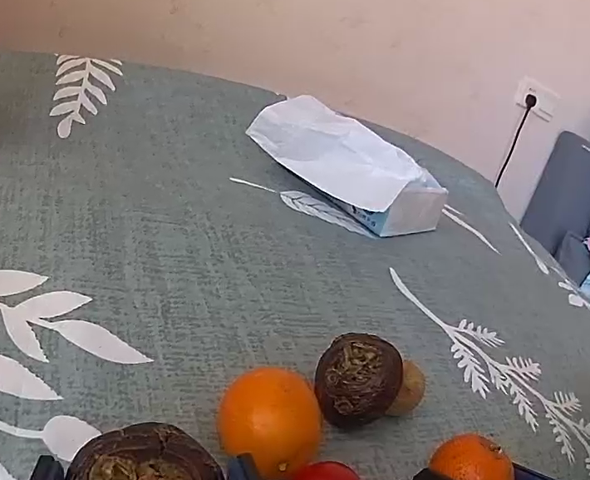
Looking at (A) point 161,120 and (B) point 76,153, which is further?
(A) point 161,120

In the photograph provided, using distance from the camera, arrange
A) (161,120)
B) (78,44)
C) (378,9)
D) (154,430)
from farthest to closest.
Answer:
(378,9), (78,44), (161,120), (154,430)

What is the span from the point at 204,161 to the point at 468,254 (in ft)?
0.776

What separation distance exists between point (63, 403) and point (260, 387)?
0.071m

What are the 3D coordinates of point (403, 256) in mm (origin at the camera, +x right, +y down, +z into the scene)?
(80, 10, 373)

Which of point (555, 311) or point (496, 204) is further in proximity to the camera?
point (496, 204)

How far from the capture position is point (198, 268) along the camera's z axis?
10.41 inches

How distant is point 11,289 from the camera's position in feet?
0.651

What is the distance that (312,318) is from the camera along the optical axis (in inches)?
10.52

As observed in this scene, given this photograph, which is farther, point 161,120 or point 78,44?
point 78,44

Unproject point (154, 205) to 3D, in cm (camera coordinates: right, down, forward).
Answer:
(-8.3, -2.1, 30.0)

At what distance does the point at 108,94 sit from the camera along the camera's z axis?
428 mm

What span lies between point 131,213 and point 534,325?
0.319m

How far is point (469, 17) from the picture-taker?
1220 mm

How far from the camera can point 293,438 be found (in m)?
0.160

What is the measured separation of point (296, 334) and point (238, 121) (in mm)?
281

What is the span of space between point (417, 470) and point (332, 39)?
1.087 metres

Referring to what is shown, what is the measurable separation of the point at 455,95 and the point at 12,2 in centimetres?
108.9

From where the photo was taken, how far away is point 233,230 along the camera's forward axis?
0.308 metres

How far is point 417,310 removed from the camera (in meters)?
0.319

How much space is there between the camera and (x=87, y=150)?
34.2 centimetres

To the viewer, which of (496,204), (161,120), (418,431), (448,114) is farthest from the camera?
(448,114)

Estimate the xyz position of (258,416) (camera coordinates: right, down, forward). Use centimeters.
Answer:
(-1.1, 5.7, 16.0)
